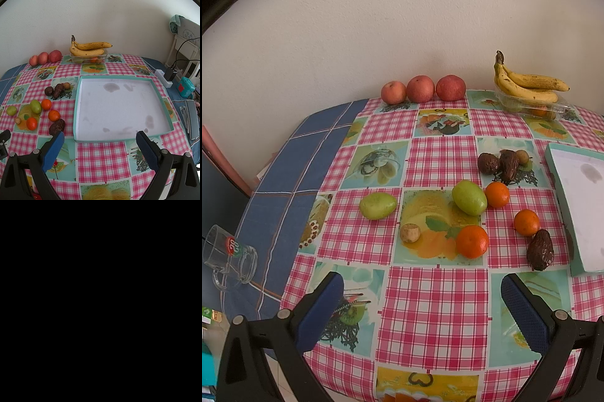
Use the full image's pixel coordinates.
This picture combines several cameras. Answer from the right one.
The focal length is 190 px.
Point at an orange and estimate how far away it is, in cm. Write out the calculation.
Position in the image: (472, 241)
Endpoints: (455, 242), (489, 242)
Apparent size = 489 - 455 = 34 px
Physical size: about 4.0 cm
Depth = focal length * physical size / apparent size = 190 * 4.0 / 34 = 22.4 cm
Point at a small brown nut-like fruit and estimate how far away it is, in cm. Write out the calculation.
Position in the image: (410, 233)
Endpoints: (399, 233), (420, 233)
Apparent size = 420 - 399 = 21 px
Physical size: about 2.7 cm
Depth = focal length * physical size / apparent size = 190 * 2.7 / 21 = 24.4 cm
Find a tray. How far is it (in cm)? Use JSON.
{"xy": [575, 266], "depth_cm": 17.9}
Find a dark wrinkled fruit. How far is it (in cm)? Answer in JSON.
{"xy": [540, 249], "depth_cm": 19.0}
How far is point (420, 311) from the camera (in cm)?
20.2
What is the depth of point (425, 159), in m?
0.325
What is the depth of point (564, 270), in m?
0.195
